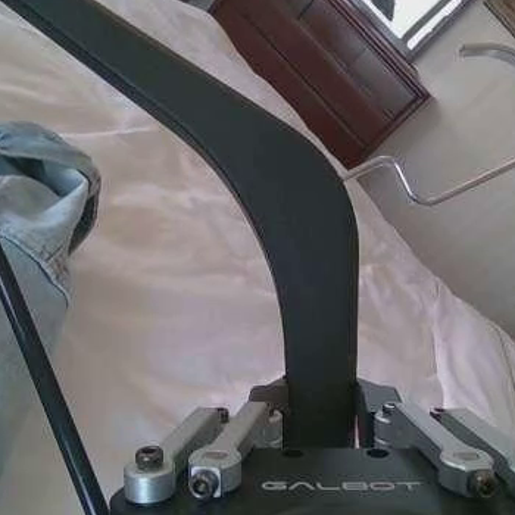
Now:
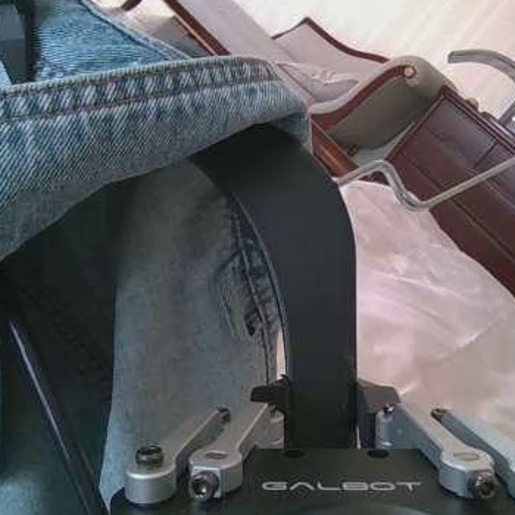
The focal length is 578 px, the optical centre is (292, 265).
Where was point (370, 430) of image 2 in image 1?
on the gripper
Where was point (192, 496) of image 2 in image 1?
on the gripper
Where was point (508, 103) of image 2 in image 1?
out of view
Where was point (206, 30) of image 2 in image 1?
out of view
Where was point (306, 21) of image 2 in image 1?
out of view
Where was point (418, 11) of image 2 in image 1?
out of view
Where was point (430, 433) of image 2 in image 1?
on the gripper
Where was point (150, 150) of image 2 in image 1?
out of view
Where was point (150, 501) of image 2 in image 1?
on the gripper
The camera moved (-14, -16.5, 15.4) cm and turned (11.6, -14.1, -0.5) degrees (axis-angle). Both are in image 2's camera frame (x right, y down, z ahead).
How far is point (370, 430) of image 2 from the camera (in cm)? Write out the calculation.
Same point in image 1: it moves with the camera, so can't triangulate
Estimated depth ≈ 17.6 cm
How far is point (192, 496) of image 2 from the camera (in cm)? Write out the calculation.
Same point in image 1: it moves with the camera, so can't triangulate
Estimated depth ≈ 11.7 cm
